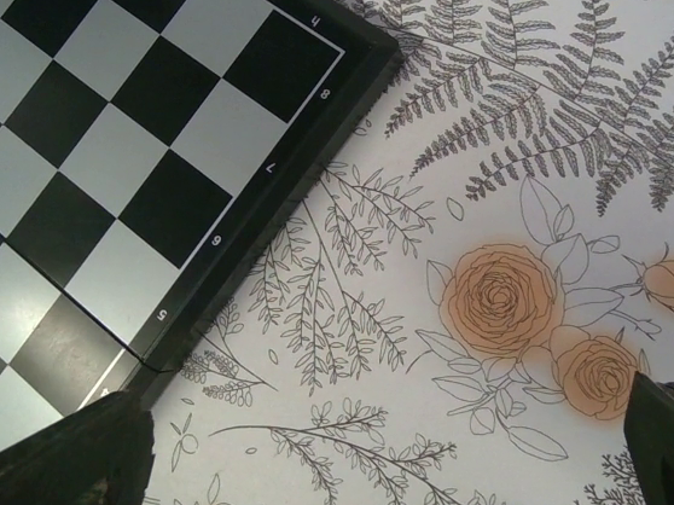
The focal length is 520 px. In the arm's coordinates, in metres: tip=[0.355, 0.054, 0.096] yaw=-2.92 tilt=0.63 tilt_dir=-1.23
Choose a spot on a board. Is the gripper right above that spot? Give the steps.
Board: at (103, 143)
Going straight down, the gripper lands at: (423, 375)
Error right in the image ~ -0.116 m
Error up in the image ~ 0.084 m
Image right, in the arm's axes = (cos(yaw), sin(yaw)) = (cos(-2.92), sin(-2.92)) = (-0.976, -0.220)
Image up, in the arm's axes = (-sin(yaw), cos(yaw)) = (0.220, -0.976)
Move = error right * image right + error up * image up = -0.116 * (-0.976, -0.220) + 0.084 * (0.220, -0.976) = (0.132, -0.056) m
New position = tip + move = (0.355, 0.054) + (0.132, -0.056) = (0.487, -0.002) m
Distance to move = sqrt(0.132**2 + (-0.056)**2) = 0.143 m
Lined up (within 0.02 m)? 0.143 >= 0.02, so no
